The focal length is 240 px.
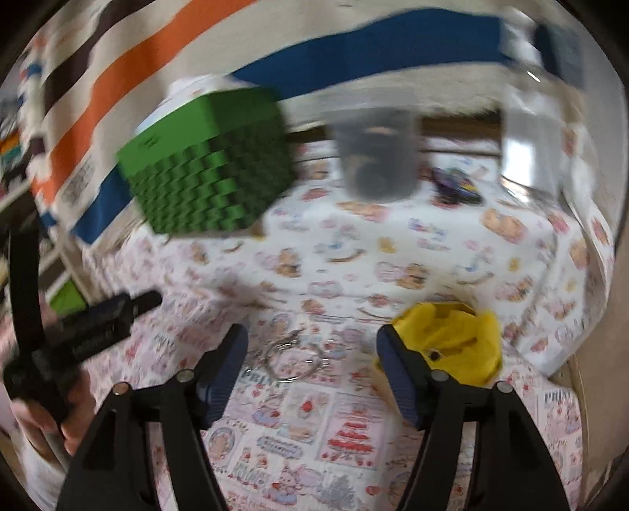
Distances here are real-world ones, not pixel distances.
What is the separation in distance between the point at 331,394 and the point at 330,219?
0.169 metres

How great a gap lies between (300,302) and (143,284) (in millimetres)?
371

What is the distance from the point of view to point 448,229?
0.584 ft

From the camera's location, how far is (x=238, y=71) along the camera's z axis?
21.7cm

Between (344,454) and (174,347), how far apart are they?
263mm

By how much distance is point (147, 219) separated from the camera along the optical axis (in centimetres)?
26.3

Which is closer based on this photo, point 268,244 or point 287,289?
point 268,244

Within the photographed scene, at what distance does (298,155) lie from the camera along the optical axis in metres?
0.294

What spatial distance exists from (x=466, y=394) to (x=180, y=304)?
0.421 m

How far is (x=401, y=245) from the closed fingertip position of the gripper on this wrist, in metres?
0.120

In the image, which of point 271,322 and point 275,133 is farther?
point 271,322

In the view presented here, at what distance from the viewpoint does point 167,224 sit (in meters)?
0.256

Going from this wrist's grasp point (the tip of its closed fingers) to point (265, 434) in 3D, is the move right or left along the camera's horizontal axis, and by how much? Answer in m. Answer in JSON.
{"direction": "left", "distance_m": 0.046}

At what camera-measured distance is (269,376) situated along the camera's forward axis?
24.1cm

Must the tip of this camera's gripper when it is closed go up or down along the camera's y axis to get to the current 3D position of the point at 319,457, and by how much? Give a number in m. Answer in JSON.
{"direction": "down", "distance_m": 0.131}

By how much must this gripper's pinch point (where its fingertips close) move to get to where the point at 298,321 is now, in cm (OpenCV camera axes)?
(-1.9, 3.5, 17.0)

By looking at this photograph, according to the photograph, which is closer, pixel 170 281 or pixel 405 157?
pixel 405 157

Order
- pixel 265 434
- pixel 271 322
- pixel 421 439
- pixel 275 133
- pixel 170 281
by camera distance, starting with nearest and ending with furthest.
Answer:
pixel 421 439
pixel 265 434
pixel 275 133
pixel 271 322
pixel 170 281

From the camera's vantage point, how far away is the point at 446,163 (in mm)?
235

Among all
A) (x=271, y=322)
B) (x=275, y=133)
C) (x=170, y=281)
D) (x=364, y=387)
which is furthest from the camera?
(x=170, y=281)

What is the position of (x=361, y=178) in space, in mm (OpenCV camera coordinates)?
(44, -78, 203)

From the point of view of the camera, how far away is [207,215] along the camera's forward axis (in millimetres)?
224

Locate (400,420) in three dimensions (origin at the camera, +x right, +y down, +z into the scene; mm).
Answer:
(79, 140, 175)

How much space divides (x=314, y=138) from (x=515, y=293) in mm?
307

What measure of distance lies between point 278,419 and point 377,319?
160 millimetres

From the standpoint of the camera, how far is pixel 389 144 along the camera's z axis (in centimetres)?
17.5

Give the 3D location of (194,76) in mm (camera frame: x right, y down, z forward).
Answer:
(-163, -259, 223)
